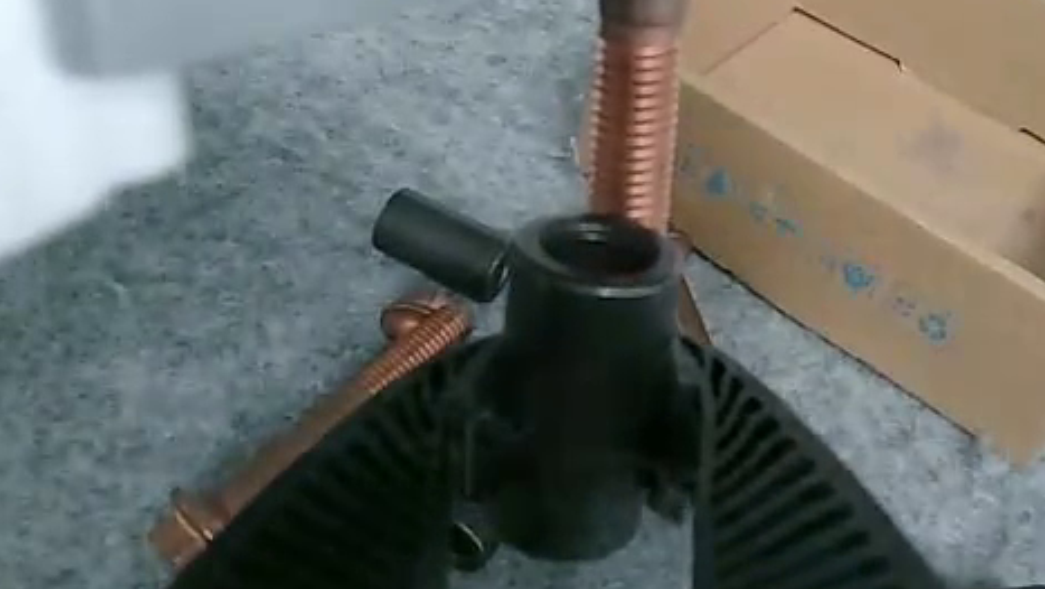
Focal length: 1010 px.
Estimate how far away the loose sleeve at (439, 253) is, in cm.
25.2
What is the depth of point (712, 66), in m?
0.355
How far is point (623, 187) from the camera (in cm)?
12.1
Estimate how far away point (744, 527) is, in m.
0.091
